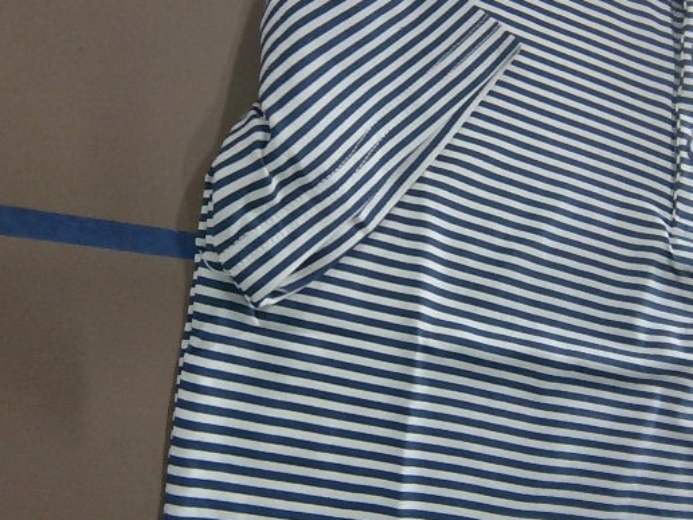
Give me the range from the camera to point (341,411).
=> 24.0 centimetres.
Distance of point (512,341) relative to point (341,411)?
=> 8.1 centimetres.
Quick one: depth of the folded sleeve at pixel (368,172)?
=> 24.9 centimetres.
I'd like the distance from the camera to point (160,198).
=> 23.0 centimetres.
What's the range from the camera to point (210,163)?
=> 23.7 centimetres.
How far away does point (235,516) sit from the point where this was shot?
=> 22.2 centimetres.
